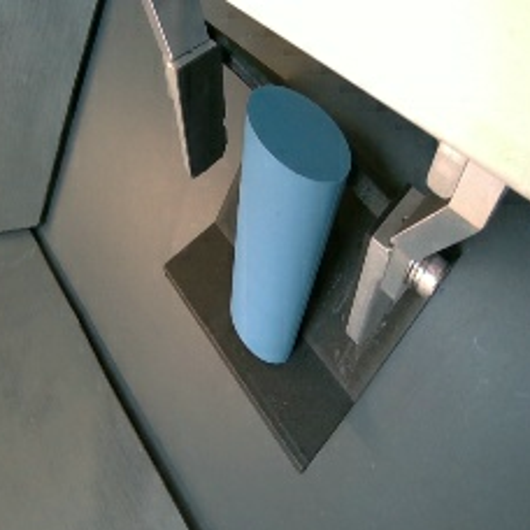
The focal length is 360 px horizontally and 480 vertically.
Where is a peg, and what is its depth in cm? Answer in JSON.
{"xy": [282, 233], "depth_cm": 13.2}
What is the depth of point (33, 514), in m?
0.270
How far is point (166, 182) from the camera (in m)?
0.262
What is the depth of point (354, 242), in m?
0.186
